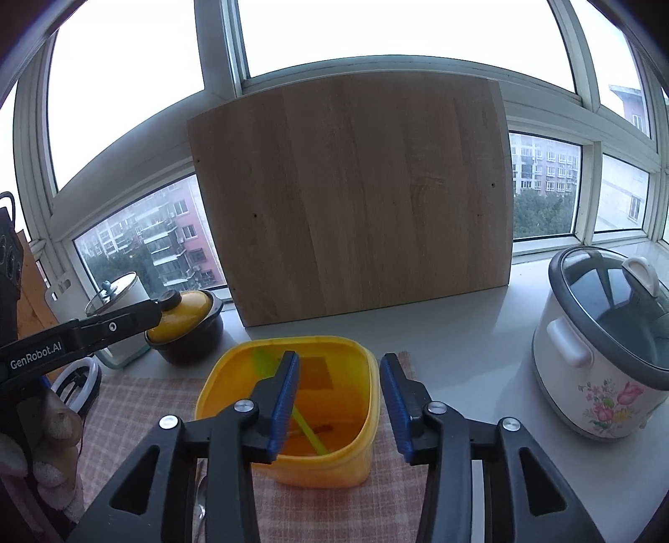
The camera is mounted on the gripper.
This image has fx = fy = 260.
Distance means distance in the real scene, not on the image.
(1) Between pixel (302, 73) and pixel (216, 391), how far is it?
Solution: 50.5 centimetres
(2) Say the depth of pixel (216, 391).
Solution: 20.0 centimetres
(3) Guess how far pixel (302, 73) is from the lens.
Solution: 34.0 centimetres
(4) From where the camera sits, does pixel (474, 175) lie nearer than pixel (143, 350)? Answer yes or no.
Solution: Yes
